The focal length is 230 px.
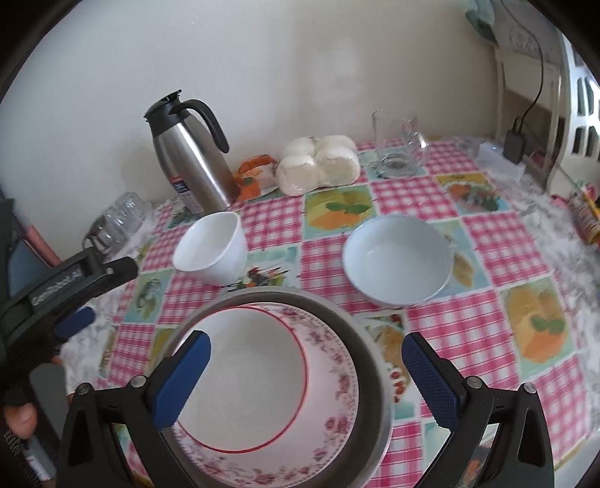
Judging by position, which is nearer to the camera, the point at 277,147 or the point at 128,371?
the point at 128,371

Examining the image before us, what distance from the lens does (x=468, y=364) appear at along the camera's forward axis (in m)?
0.174

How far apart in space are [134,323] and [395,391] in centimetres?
42.7

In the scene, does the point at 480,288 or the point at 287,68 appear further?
the point at 287,68

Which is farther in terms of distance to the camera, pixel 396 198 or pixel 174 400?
pixel 396 198

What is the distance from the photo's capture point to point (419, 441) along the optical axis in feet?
0.479

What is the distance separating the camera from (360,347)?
179 millimetres

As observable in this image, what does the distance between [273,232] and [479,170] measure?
42.4 cm

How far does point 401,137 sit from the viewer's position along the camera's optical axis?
0.316 m

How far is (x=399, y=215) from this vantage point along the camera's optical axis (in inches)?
9.72

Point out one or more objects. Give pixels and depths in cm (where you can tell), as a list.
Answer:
- red-rimmed bowl [244,375]
- empty glass mug [398,146]
- floral plate [338,379]: 17.8 cm
- wider pale bowl [398,259]: 24.3 cm
- metal plate [369,386]: 15.8 cm

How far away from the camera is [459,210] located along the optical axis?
29.0cm

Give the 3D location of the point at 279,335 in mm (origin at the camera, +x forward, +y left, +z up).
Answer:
(172, 19, -54)

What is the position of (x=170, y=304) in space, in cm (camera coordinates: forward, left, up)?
(33.6, 22.4, -6.6)

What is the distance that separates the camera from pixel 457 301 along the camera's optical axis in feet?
0.715

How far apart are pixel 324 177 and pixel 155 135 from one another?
0.336 meters

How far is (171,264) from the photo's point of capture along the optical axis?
40.0cm

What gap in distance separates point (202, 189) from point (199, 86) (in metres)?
0.285
